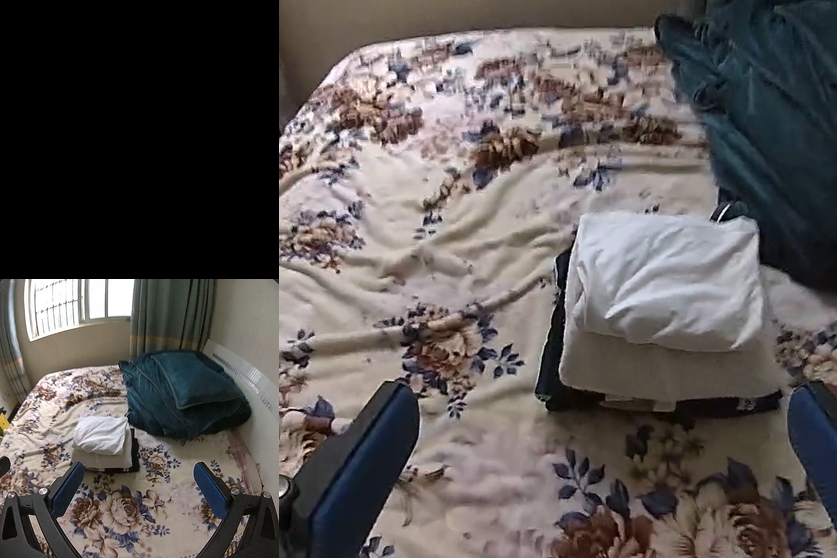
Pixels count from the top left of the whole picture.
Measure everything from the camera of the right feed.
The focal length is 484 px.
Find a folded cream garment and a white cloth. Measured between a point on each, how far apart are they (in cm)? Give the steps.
Folded cream garment: pixel (661, 371), depth ≈ 55.8 cm
White cloth: pixel (669, 291), depth ≈ 56.3 cm
Difference across the image ≈ 9.6 cm
Depth difference = 56.3 − 55.8 = 0.5 cm
Distance = √(difference across the image² + depth difference²) = √(9.6² + 0.5²) = 9.6 cm
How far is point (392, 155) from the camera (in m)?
0.985
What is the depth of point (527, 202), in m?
0.900
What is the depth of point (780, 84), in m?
0.909
